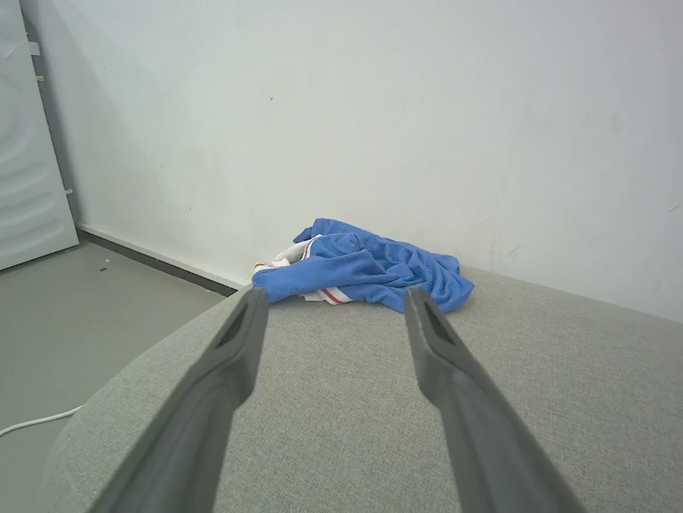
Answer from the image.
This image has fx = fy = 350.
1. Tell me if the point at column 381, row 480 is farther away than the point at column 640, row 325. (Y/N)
N
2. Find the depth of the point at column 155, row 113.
956 mm
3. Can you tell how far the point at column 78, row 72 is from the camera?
1051 mm
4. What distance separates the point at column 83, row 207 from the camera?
1345 mm
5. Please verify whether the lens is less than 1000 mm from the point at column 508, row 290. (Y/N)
Y
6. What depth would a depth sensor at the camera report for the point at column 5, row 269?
1198 mm
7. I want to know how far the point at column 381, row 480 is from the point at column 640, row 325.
372 mm
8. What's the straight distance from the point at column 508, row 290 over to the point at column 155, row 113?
981 mm
